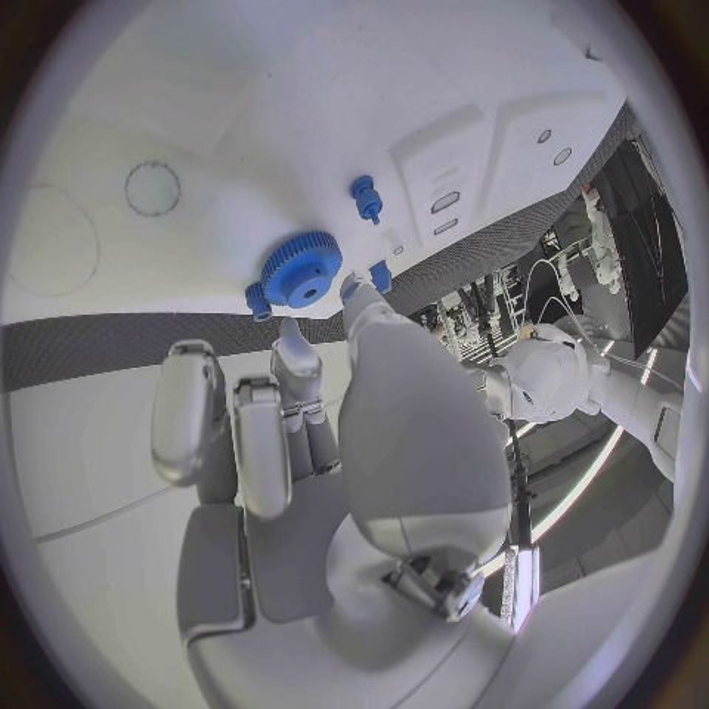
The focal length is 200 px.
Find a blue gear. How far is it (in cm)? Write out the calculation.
Pixel: (299, 272)
Edge pixels: (266, 294), (337, 247)
Span in the image = √((337 − 266)² + (294 − 247)²) = 85 px
Physical span ≈ 5.8 cm
Distance from the camera = focal length × physical span ÷ span in the image = 200 × 5.8 ÷ 85 = 13.6 cm
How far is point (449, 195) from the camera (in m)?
0.12
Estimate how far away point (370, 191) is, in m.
0.10
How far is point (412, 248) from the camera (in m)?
0.20
